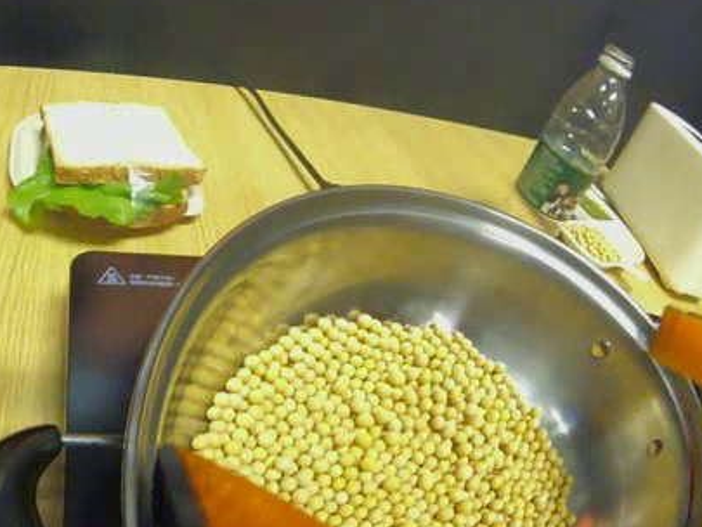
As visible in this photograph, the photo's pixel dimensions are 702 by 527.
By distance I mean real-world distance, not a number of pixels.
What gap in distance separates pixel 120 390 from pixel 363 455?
0.336 feet

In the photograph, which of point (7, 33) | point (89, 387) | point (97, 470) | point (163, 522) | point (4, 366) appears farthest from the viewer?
point (7, 33)

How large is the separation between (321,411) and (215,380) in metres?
0.047

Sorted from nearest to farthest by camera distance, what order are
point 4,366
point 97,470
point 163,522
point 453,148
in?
point 163,522, point 97,470, point 4,366, point 453,148

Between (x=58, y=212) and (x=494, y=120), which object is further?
(x=494, y=120)

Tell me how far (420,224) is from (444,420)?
0.095 meters

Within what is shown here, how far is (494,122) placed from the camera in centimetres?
84.1

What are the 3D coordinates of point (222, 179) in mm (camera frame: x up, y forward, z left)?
(75, 425, 100)

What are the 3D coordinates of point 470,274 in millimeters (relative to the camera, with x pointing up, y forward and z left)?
(-7, 268, -60)

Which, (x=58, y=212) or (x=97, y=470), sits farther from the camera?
(x=58, y=212)

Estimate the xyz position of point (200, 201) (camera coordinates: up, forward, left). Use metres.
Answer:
(0.049, 0.378, 0.106)

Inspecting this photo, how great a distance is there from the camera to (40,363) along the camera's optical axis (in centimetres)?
23.9

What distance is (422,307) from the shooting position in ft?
0.897

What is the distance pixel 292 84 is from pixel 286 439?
0.552 meters

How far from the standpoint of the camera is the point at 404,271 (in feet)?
0.856

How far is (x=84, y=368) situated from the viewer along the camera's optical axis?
0.200m

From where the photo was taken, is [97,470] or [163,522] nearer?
[163,522]

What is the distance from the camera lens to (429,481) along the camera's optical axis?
8.35 inches

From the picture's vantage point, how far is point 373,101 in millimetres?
723

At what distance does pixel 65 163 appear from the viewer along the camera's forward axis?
0.981 feet

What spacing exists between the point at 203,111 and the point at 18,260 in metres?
0.284

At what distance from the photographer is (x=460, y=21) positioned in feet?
2.218

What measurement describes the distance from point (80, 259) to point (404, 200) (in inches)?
6.16
